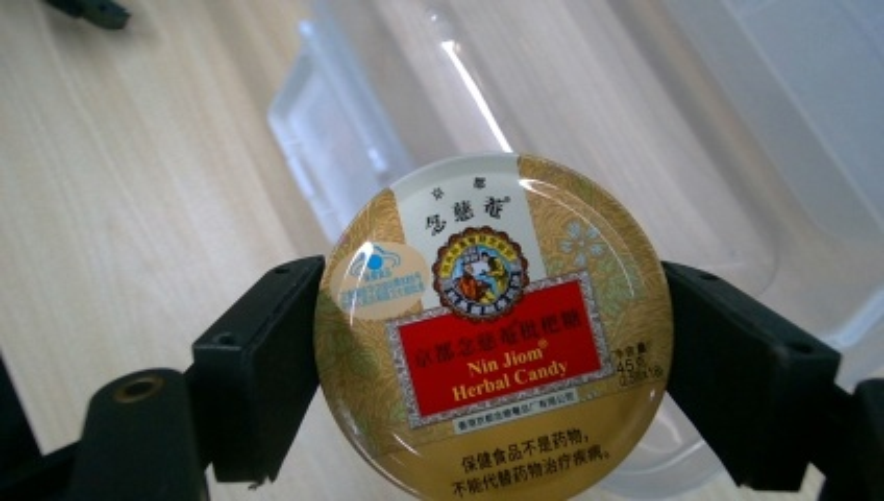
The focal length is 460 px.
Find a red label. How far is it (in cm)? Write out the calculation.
Position in the image: (476, 360)
Endpoints: (408, 372), (590, 325)
Span in pixels = √((590 − 408)² + (372 − 325)²) = 188 px
Actual span ≈ 3.1 cm
Distance from the camera = focal length × actual span / span in pixels = 460 × 3.1 / 188 = 7.6 cm
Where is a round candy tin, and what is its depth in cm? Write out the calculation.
Position in the image: (495, 309)
Endpoints: (315, 326), (670, 326)
Span in pixels = 670 − 315 = 355 px
Actual span ≈ 6.0 cm
Distance from the camera = focal length × actual span / span in pixels = 460 × 6.0 / 355 = 7.8 cm
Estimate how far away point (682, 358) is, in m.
0.082
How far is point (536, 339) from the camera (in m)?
0.076
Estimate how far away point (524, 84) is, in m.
0.265
